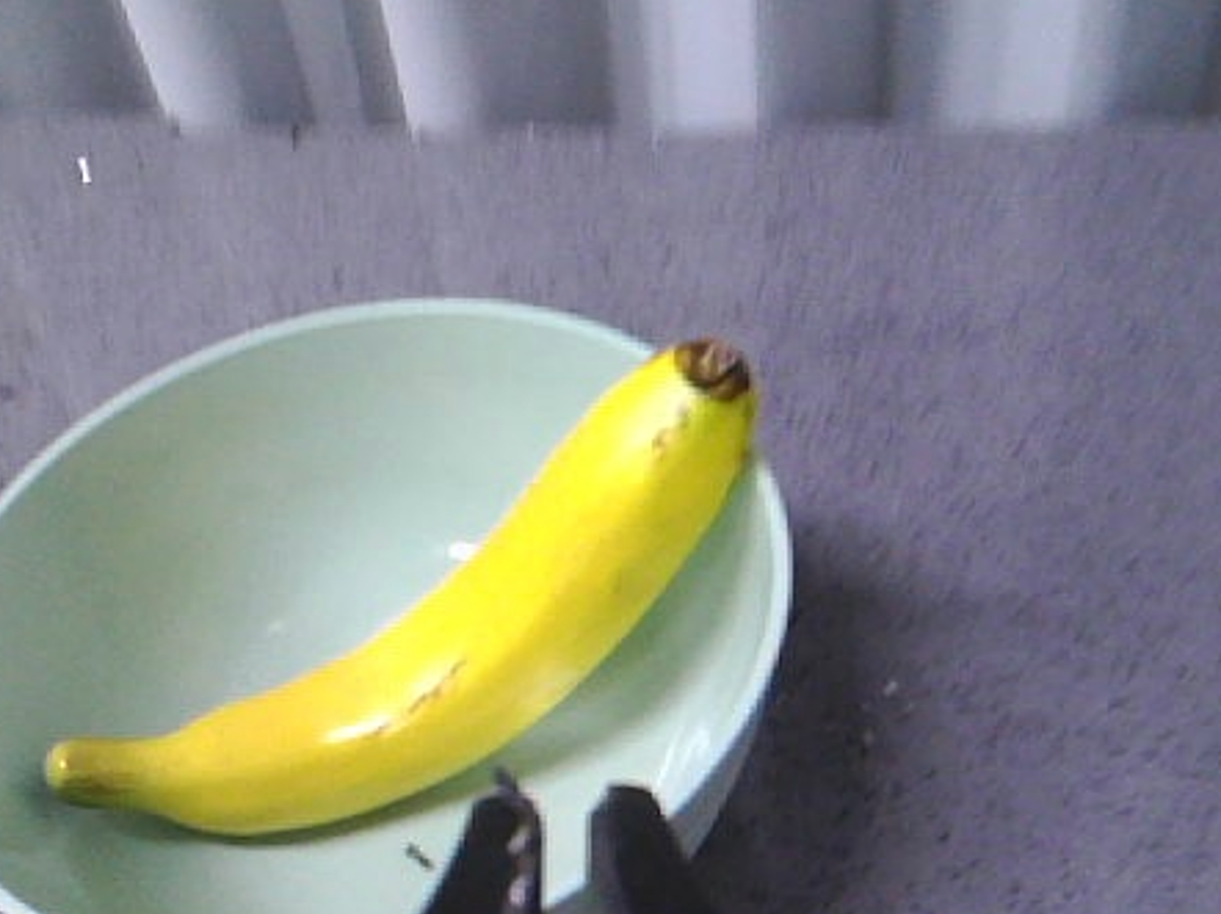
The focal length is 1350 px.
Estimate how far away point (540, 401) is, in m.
0.36
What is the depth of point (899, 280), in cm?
50.3
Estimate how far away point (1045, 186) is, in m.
0.53
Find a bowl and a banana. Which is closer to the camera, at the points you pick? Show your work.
Bowl: pixel (247, 509), depth ≈ 38.0 cm
Banana: pixel (512, 630), depth ≈ 32.1 cm
Comparison: 32.1 < 38.0
Answer: banana
